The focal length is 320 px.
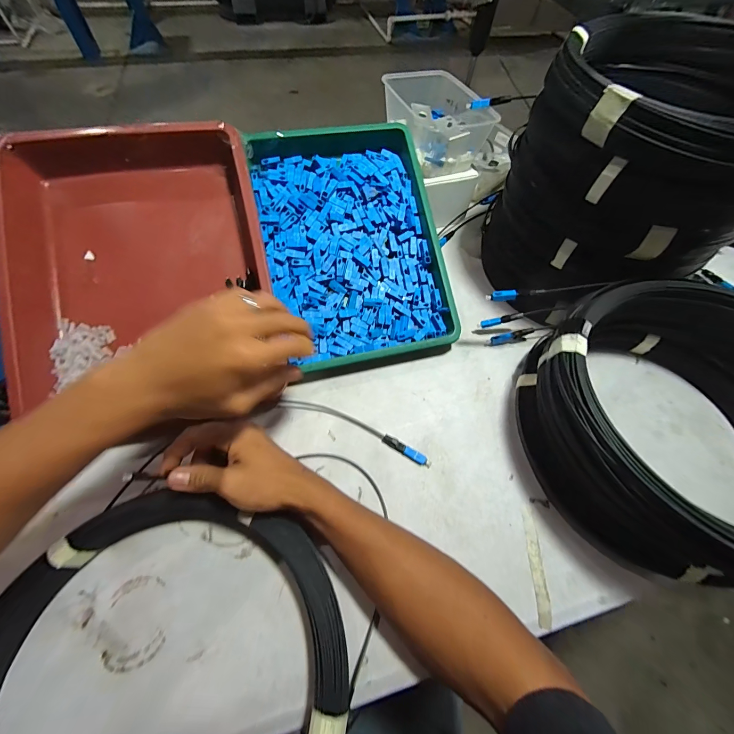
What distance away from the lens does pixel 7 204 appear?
0.347m

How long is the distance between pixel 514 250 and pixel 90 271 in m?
0.543

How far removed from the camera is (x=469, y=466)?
359mm

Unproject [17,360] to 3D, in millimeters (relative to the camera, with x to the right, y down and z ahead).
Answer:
(-355, -7, 325)

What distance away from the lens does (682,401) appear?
0.403 meters

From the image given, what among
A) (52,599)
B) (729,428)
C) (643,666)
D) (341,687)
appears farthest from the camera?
(643,666)

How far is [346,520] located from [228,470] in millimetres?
108

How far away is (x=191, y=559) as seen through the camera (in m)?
0.304

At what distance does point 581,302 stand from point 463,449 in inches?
8.16

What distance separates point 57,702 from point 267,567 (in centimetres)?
17.0

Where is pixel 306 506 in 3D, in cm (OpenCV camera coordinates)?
(-5.3, 12.1, 27.8)

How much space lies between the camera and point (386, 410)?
0.390 metres

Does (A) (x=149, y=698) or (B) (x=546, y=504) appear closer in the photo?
(A) (x=149, y=698)

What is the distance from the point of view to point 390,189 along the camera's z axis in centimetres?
44.8

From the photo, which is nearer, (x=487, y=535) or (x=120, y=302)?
(x=487, y=535)

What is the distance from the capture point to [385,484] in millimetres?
346

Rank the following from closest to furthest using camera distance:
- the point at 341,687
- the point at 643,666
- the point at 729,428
the point at 341,687 → the point at 729,428 → the point at 643,666

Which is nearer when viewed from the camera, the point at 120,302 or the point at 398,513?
the point at 398,513

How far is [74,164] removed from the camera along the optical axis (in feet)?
1.273

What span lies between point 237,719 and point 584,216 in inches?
21.98

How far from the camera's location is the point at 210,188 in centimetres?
42.8

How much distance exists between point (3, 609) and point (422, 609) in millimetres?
324

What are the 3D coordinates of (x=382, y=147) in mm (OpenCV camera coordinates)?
(23, -315, 460)
